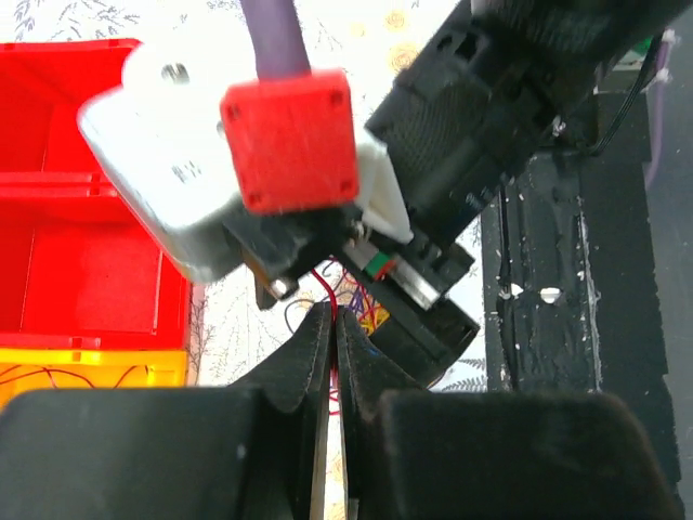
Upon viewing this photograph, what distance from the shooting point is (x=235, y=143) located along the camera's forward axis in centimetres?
6.9

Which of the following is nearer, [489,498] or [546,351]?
[489,498]

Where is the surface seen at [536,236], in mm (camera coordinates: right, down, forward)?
(171, -23, 365)

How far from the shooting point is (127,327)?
377 millimetres

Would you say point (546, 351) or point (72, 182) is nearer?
point (72, 182)

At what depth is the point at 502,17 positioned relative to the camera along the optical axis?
12.8 cm

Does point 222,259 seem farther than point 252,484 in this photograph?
Yes

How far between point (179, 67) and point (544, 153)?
36.4cm

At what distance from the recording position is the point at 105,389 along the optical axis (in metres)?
0.034

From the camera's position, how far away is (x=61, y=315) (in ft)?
1.254

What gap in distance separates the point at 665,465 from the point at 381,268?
34.9 cm

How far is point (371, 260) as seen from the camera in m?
0.131

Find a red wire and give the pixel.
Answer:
(324, 284)

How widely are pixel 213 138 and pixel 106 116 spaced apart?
0.022 meters

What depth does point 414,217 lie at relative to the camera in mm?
145

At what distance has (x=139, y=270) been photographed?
1.255 ft

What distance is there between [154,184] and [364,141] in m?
0.042

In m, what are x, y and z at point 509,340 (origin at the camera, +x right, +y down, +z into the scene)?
(0.144, 0.065, 0.356)
